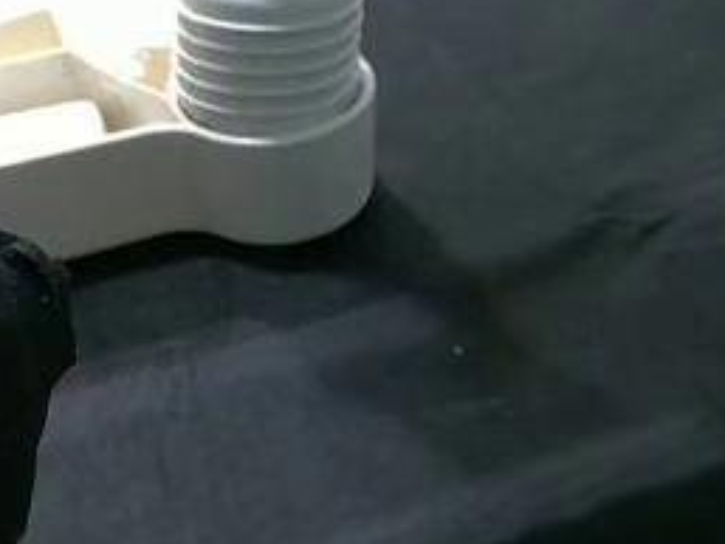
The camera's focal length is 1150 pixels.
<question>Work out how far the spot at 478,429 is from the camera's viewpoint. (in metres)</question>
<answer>roughly 0.249 metres</answer>
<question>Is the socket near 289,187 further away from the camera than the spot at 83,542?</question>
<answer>yep</answer>
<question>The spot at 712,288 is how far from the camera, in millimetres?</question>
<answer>roughly 279 millimetres</answer>
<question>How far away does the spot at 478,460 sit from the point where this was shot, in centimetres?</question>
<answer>roughly 24.3 centimetres</answer>
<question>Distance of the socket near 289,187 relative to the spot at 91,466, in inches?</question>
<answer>roughly 3.2 inches</answer>
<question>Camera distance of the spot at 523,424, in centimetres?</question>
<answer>roughly 25.0 centimetres</answer>
